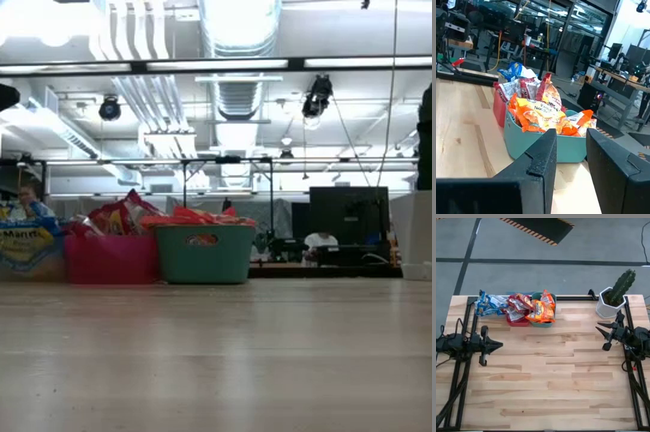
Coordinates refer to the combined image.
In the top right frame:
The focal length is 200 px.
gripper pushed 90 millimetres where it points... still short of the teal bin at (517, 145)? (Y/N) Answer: Y
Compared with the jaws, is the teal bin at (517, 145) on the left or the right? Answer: left
